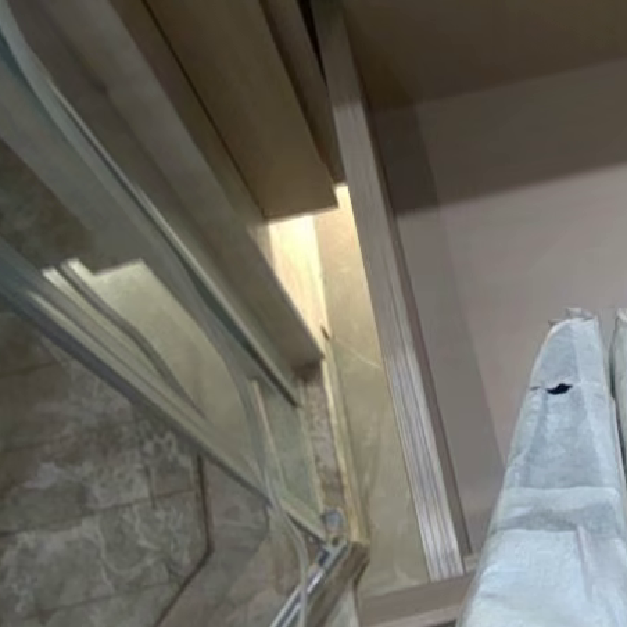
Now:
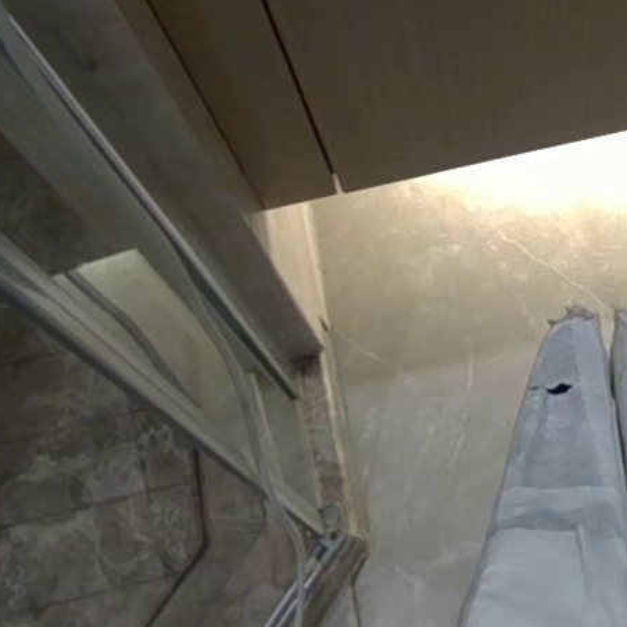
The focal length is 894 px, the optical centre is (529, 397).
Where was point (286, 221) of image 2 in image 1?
[289, 232]
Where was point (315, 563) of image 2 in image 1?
[317, 569]
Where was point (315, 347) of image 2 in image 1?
[317, 355]
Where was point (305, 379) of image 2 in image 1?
[307, 387]
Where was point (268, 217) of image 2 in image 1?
[271, 228]
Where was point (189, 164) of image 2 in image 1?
[195, 180]
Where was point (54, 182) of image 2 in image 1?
[69, 202]
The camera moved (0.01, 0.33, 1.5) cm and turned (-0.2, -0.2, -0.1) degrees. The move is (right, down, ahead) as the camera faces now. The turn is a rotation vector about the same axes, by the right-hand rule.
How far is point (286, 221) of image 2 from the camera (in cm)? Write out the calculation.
In image 1: (289, 232)
Lens distortion: small
With the camera's turn undone = (289, 232) rotated by (0.2, 0.2, 0.1) degrees = (292, 229)
Parallax in y = 229 - 221 = 8 px, too small to triangulate
Depth: about 74.7 cm
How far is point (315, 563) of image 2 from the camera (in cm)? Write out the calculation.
In image 1: (317, 569)
Lens distortion: small
With the camera's turn undone = (317, 569) rotated by (0.2, 0.2, 0.1) degrees = (320, 565)
Parallax in x = 320 - 315 = 5 px, too small to triangulate
Depth: about 73.4 cm
